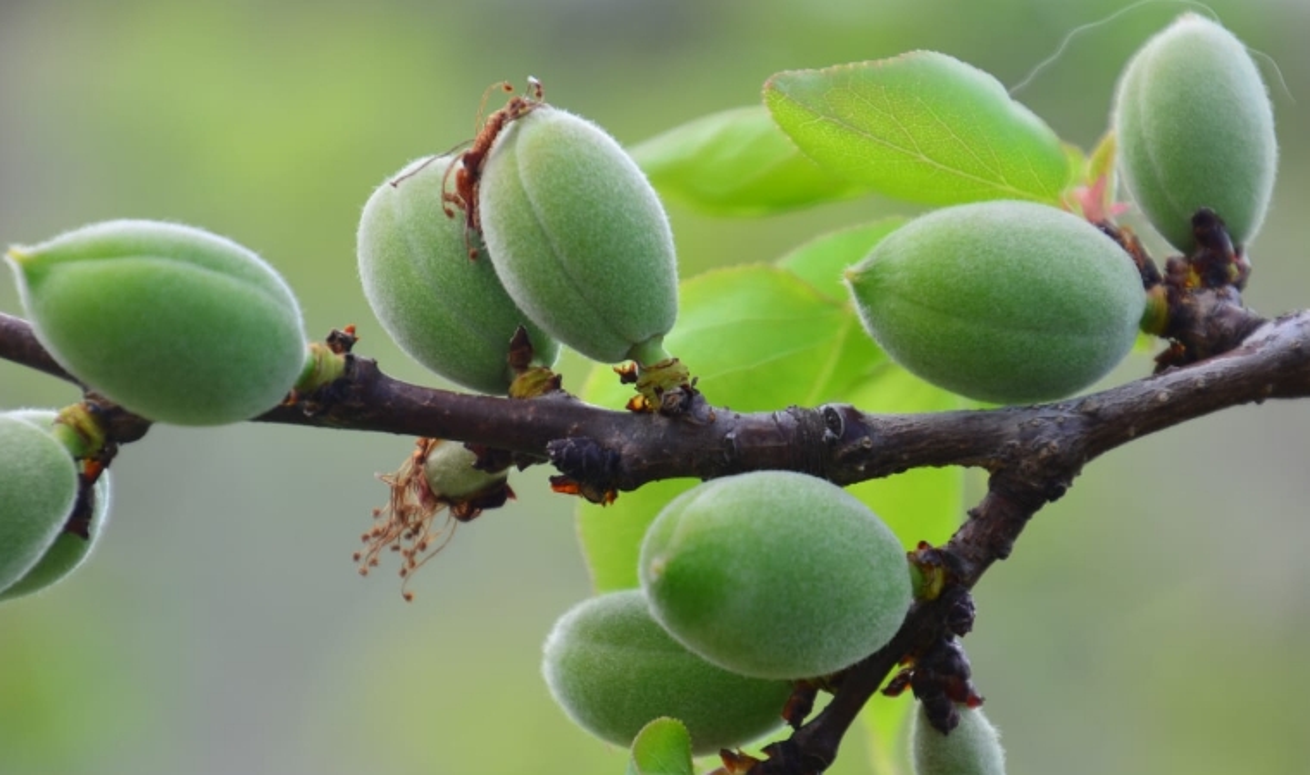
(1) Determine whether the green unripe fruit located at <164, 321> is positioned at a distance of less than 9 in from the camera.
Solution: yes
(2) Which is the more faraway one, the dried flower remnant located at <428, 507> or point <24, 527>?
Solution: the dried flower remnant located at <428, 507>
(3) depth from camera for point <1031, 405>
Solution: 5.5 in
